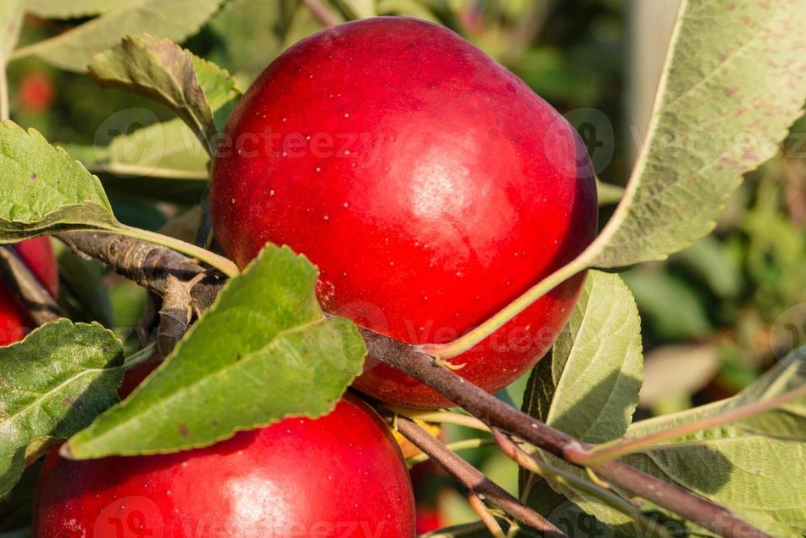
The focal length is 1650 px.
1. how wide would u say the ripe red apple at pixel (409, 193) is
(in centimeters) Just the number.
7.4
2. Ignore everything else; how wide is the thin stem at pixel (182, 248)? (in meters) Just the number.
0.002
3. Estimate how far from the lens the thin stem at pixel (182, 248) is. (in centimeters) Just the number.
32.5
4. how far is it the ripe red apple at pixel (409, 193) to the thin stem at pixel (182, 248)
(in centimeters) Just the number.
4.7
